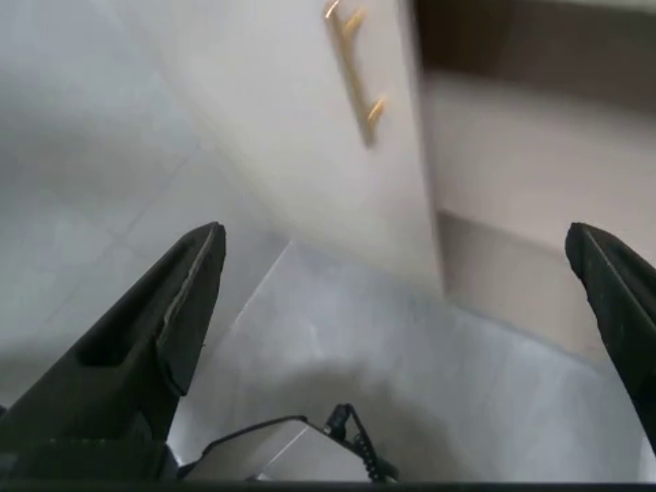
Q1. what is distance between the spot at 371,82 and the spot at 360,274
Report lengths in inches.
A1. 23.6in

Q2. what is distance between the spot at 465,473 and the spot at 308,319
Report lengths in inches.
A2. 17.3in

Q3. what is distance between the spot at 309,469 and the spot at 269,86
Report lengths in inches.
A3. 21.0in

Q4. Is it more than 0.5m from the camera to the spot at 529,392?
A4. yes

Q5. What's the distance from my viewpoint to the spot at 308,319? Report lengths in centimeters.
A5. 99.8cm

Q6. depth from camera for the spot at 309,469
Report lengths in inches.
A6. 25.9in

